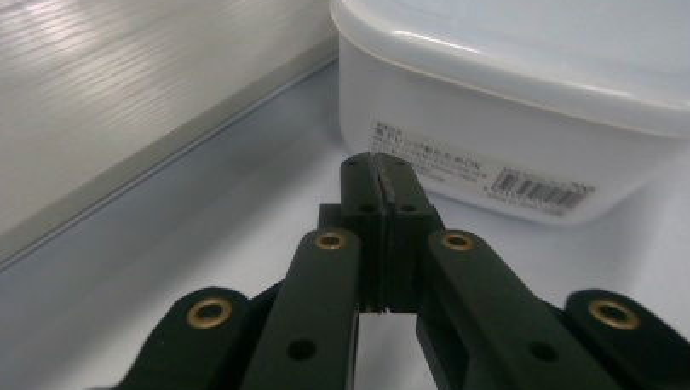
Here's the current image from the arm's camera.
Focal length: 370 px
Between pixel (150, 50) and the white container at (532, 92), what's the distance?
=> 15 centimetres.
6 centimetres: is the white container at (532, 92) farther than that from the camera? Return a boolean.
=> True
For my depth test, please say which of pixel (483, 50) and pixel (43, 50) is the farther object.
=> Pixel (43, 50).
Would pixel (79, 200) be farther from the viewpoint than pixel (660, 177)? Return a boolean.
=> False
